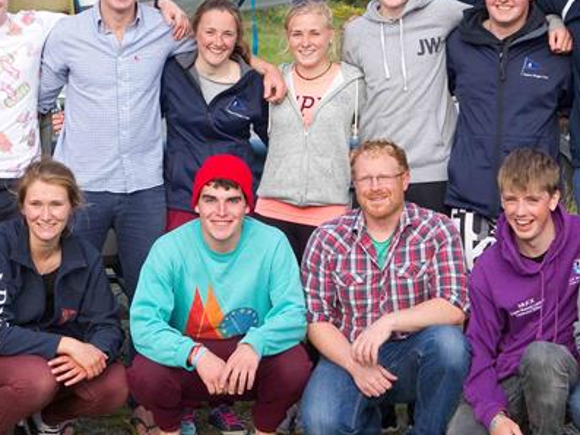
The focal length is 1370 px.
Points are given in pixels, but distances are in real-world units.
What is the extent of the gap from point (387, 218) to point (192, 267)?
0.76 meters

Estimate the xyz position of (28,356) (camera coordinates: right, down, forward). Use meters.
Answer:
(-0.97, 0.52, 5.05)

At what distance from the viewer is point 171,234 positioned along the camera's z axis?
5.22 m

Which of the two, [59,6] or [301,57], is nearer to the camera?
[301,57]

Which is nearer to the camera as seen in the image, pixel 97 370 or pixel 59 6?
pixel 97 370

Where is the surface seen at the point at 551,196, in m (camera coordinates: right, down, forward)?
(0.93, -0.08, 4.87)

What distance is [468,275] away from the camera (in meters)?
5.26

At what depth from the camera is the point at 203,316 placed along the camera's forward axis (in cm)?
523

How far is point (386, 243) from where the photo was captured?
5.18 meters

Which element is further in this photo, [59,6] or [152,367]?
[59,6]

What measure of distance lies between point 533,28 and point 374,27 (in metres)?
0.66

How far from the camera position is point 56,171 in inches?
200

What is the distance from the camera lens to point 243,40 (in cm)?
563

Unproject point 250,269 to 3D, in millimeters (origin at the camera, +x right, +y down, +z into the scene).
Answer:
(-150, 197, 5199)

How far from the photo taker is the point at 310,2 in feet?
18.0

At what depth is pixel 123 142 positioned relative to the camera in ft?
18.1

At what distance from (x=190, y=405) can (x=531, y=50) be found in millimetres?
1938

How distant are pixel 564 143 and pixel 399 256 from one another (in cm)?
130

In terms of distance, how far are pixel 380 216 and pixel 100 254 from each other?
1.12 m

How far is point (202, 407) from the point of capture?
236 inches

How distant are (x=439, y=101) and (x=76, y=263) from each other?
63.5 inches
